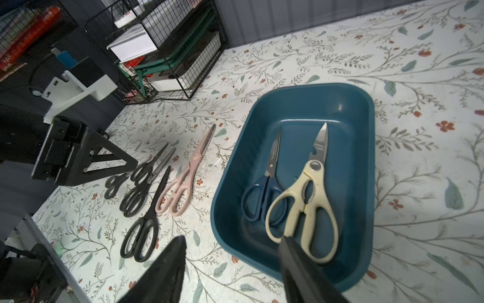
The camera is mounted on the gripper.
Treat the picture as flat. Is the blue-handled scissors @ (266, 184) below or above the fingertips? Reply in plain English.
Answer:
The blue-handled scissors @ (266, 184) appears above the fingertips in the picture.
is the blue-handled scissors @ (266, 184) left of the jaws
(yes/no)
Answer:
No
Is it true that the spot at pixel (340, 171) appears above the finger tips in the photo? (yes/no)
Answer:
Yes.
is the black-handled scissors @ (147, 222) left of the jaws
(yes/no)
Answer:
Yes
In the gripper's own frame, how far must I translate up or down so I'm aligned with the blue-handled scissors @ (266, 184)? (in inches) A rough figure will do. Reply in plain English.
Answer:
The gripper's vertical error to the blue-handled scissors @ (266, 184), expressed in its own frame, is 3in down.
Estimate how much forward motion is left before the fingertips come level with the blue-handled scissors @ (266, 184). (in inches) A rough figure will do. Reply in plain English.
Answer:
The forward offset of the blue-handled scissors @ (266, 184) from the gripper's fingertips along the gripper's pointing direction is 6in.
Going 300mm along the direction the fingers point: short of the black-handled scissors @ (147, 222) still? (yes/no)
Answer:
No
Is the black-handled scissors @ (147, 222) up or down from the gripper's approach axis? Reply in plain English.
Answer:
In the gripper frame, the vertical direction toward the black-handled scissors @ (147, 222) is down.
